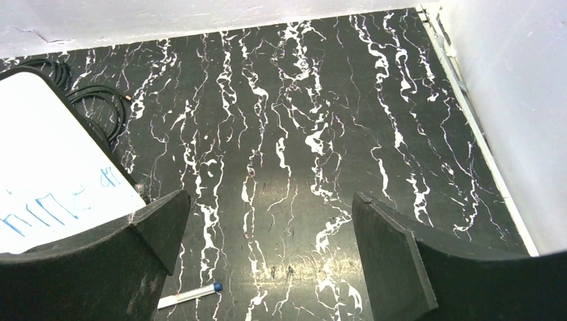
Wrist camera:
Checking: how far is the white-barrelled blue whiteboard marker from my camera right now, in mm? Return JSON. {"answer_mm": 353}
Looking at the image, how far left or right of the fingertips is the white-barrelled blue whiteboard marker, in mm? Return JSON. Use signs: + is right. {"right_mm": -134}
